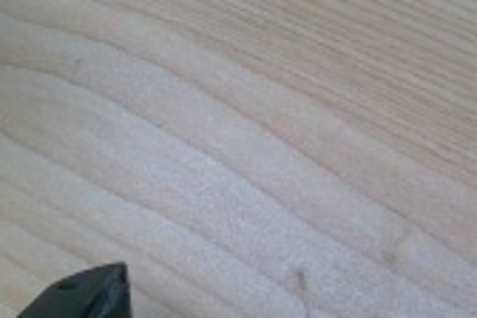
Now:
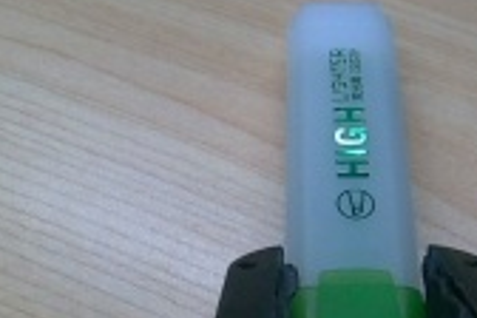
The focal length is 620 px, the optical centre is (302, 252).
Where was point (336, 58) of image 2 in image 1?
out of view
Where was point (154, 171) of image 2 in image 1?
out of view
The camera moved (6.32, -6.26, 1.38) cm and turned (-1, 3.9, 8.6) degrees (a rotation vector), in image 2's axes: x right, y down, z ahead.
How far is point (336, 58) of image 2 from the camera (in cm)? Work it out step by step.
In image 1: out of view, so can't triangulate
Estimated depth ≈ 14.1 cm
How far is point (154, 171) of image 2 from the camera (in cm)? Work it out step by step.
In image 1: out of view, so can't triangulate
Estimated depth ≈ 14.8 cm
